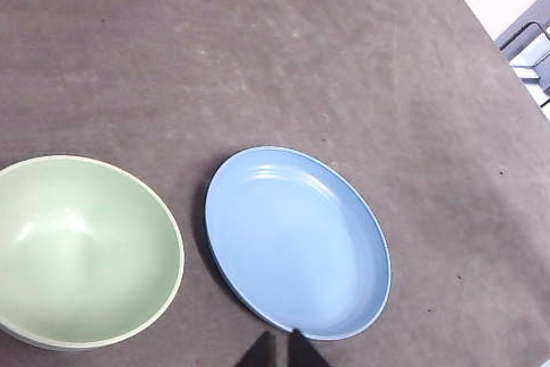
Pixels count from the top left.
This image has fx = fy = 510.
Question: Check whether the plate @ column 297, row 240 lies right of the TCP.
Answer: Yes

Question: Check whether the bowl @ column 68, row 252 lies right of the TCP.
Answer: No

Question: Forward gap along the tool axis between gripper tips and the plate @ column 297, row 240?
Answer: Estimated 350 mm.

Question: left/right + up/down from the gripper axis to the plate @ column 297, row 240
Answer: The gripper should go 13 mm right and 118 mm down.

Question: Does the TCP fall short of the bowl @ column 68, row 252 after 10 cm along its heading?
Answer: Yes

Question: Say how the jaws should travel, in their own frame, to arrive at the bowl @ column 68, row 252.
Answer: In the gripper's frame, the offset from the fingertips to the bowl @ column 68, row 252 is 156 mm left, 80 mm down and 238 mm forward.

